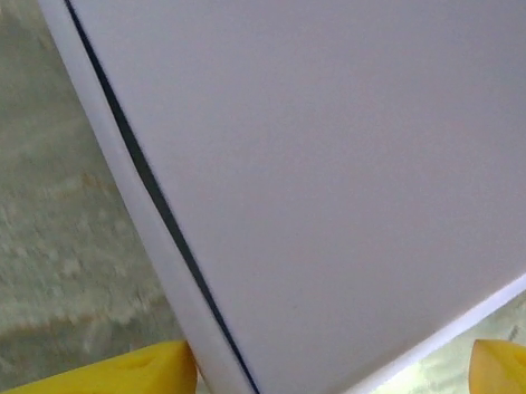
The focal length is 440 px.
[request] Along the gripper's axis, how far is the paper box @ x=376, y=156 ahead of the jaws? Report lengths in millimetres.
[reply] Approx. 37mm
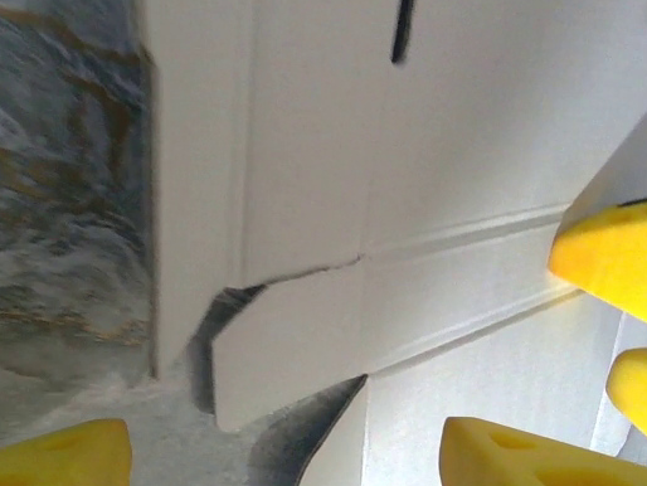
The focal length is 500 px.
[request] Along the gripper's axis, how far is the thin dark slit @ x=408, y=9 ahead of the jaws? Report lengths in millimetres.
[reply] Approx. 75mm
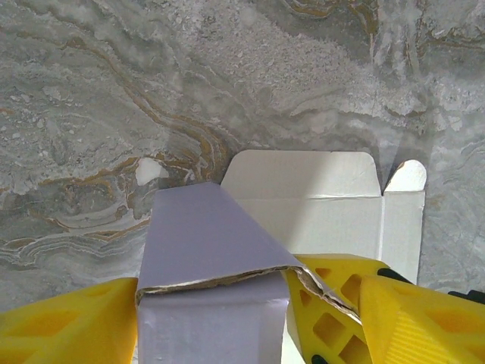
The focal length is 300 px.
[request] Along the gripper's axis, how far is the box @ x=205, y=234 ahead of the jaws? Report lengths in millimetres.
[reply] Approx. 20mm
